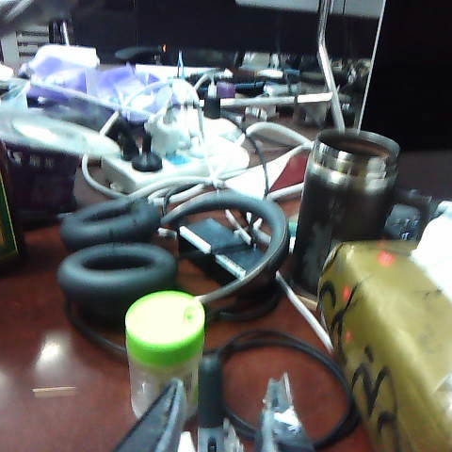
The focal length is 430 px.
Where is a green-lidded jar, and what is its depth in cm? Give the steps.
Pixel: (167, 353)
Edge pixels: (126, 352), (201, 355)
Span in the image = √((201 − 126)² + (355 − 352)²) = 75 px
True span ≈ 4.8 cm
Depth = focal length × true span / span in the image = 430 × 4.8 / 75 = 27.5 cm
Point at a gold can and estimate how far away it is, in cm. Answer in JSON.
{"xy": [416, 349], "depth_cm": 26.4}
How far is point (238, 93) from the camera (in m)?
0.994
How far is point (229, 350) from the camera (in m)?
0.370
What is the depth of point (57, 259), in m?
0.457
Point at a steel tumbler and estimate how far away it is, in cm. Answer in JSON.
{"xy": [343, 212], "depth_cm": 37.6}
